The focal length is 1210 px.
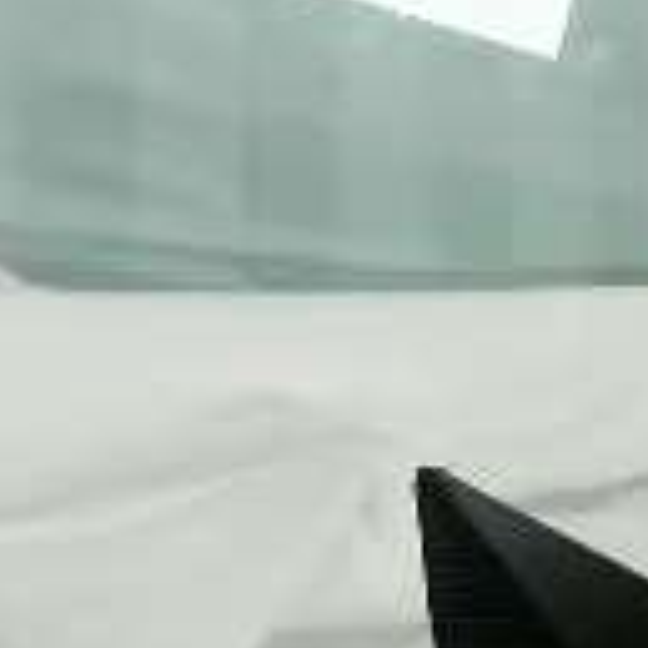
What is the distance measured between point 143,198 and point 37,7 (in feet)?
0.218

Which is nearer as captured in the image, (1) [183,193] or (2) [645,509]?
(1) [183,193]

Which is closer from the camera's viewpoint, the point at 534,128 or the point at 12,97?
the point at 12,97

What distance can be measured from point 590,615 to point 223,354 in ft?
0.947

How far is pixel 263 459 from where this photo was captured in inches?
14.86

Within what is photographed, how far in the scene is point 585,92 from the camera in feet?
1.615

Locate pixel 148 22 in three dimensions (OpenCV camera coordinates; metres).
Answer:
(-0.056, -0.097, 0.383)

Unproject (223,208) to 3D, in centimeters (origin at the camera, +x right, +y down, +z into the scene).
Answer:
(-3.2, -3.7, 38.6)

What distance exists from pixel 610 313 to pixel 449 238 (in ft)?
0.261

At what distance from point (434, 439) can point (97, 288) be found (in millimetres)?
131

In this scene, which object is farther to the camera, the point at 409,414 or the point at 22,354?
the point at 409,414

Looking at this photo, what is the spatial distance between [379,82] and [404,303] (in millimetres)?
80

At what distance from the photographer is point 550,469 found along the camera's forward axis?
1.457 feet

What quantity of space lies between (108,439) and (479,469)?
141mm

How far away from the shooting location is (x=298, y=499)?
382 mm

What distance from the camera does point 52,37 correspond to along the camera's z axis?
1.189 ft

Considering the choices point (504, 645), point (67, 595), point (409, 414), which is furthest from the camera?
point (409, 414)

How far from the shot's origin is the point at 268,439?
1.245ft

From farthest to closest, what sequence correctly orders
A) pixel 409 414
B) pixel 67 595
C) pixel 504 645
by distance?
pixel 409 414
pixel 67 595
pixel 504 645

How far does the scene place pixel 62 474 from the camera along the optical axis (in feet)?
1.111

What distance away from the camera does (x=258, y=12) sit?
0.408 m

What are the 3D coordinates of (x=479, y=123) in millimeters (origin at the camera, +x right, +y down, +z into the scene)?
(57, -75, 457)

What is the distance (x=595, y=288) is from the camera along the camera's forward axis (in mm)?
475
